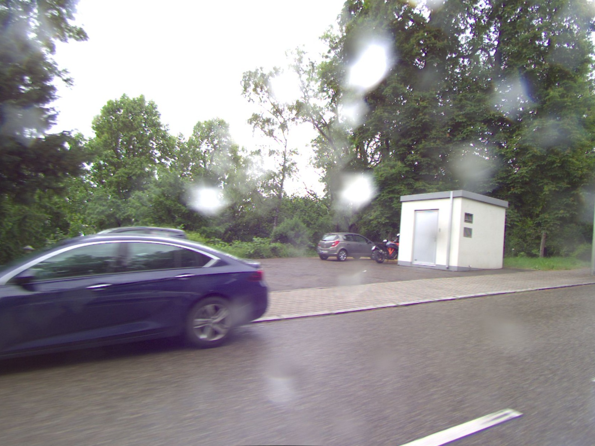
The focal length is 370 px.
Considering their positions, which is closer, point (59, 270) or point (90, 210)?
point (59, 270)

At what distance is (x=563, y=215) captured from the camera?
21.1 metres

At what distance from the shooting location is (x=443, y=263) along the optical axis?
48.4 ft

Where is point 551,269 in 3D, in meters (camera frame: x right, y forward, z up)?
(9.76, 14.50, -1.73)

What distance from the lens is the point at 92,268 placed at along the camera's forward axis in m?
4.22

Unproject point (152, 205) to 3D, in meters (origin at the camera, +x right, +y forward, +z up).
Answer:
(-9.38, 23.28, 1.07)

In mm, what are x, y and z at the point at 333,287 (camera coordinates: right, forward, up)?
(919, 9406, -1584)

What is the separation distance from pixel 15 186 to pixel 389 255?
15563 millimetres

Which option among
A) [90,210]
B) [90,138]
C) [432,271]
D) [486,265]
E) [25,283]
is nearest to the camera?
[25,283]

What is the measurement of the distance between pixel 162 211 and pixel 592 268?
2301 centimetres

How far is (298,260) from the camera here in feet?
52.9

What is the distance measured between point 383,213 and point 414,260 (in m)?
6.83

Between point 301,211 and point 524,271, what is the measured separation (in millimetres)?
17698

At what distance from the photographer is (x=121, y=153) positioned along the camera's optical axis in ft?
132

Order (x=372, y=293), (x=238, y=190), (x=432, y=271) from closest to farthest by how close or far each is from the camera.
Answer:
(x=372, y=293) < (x=432, y=271) < (x=238, y=190)

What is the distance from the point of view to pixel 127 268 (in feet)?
14.3

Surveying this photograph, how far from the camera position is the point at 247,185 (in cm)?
2814

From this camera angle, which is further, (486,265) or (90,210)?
(90,210)

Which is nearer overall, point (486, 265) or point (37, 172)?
point (37, 172)

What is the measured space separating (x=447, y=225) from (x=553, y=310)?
7.84 m

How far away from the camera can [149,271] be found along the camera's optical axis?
4.44 meters

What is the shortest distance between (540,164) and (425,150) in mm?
7302

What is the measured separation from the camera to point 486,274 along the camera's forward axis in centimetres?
1266
